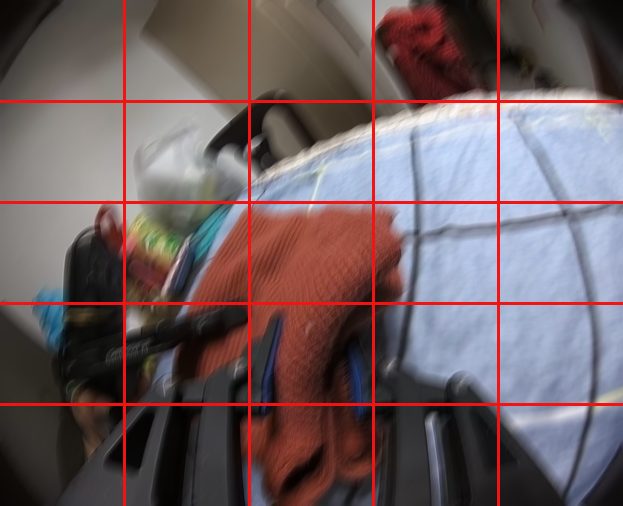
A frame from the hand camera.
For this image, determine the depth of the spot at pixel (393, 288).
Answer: Along the camera's viewing axis, the spot at pixel (393, 288) is 0.111 m out.
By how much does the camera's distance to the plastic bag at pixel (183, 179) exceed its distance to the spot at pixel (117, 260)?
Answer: Along the optical axis, the plastic bag at pixel (183, 179) lies beyond the spot at pixel (117, 260) by 0.467 m.
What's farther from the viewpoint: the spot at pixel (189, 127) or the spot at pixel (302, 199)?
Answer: Between the spot at pixel (189, 127) and the spot at pixel (302, 199), the more distant from the lens is the spot at pixel (189, 127).
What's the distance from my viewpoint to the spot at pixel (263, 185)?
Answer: The camera depth at the spot at pixel (263, 185) is 0.508 m.
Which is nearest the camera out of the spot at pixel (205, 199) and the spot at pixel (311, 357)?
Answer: Of the spot at pixel (311, 357) and the spot at pixel (205, 199), the one nearer the lens is the spot at pixel (311, 357).
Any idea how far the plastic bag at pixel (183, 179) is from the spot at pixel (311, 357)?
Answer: The real-world distance between the plastic bag at pixel (183, 179) and the spot at pixel (311, 357) is approximately 0.747 m.
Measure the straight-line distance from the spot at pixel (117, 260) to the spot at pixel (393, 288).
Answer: The spot at pixel (117, 260) and the spot at pixel (393, 288) are 0.238 m apart.
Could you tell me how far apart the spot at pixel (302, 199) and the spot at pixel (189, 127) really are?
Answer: The spot at pixel (189, 127) lies at a distance from the spot at pixel (302, 199) of about 0.589 m.
